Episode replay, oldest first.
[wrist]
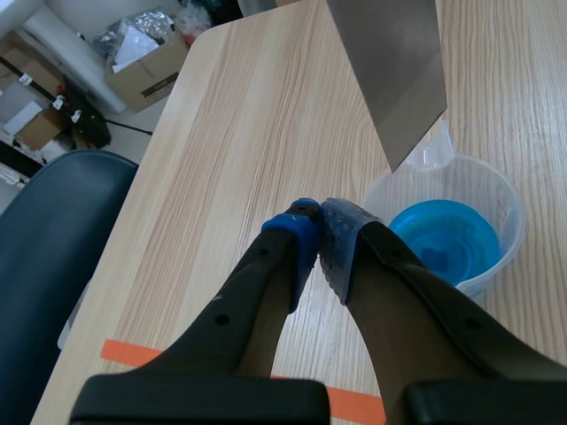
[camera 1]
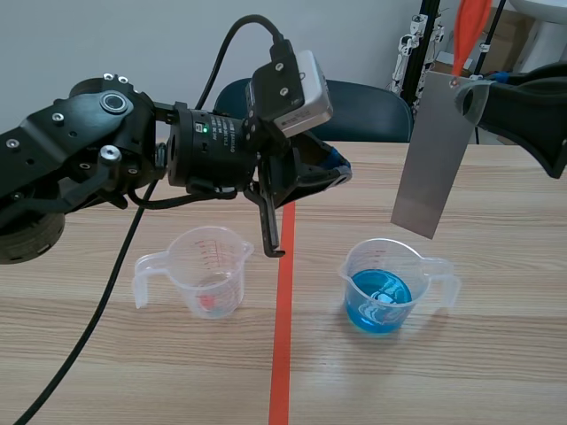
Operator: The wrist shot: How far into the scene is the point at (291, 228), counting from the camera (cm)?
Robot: 10
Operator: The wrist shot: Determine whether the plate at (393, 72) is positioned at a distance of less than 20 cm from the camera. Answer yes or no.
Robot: Yes
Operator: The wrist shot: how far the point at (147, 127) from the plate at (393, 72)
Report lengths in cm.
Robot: 198
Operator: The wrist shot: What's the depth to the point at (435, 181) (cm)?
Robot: 25
